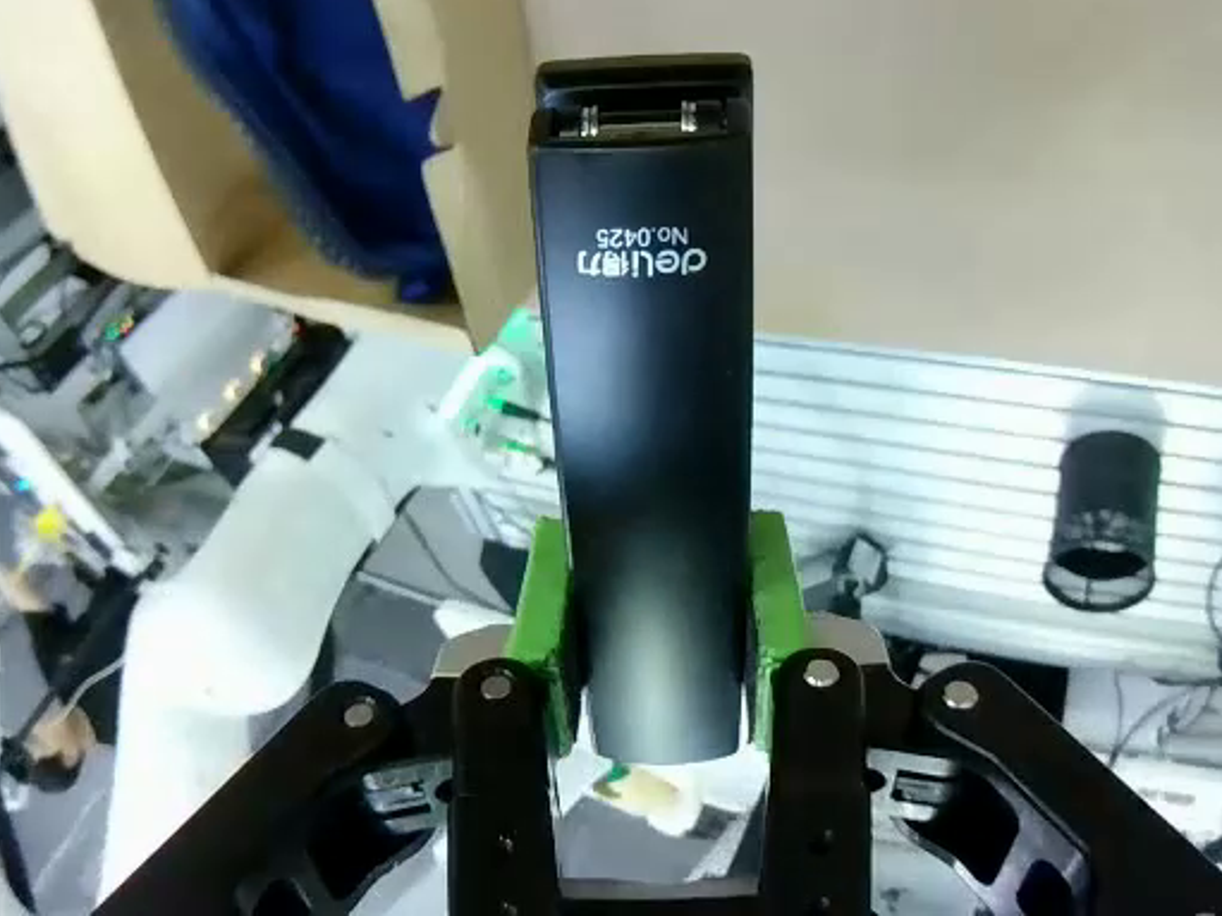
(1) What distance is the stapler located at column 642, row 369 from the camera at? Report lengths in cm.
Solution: 11.3 centimetres.
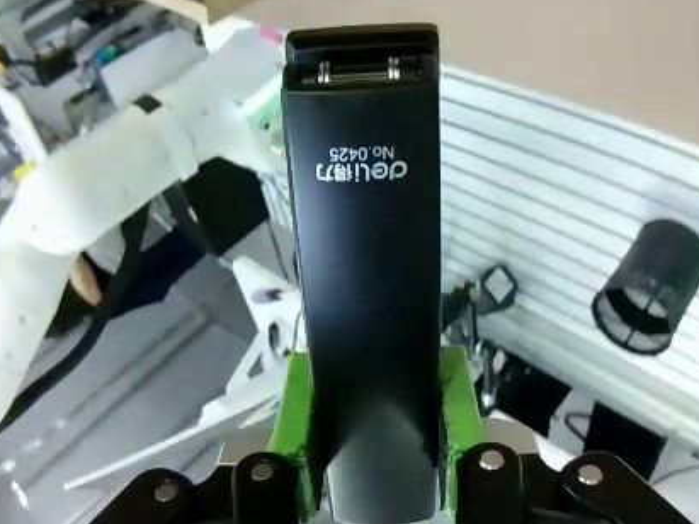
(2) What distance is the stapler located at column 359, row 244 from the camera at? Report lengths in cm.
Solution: 11.3 centimetres.
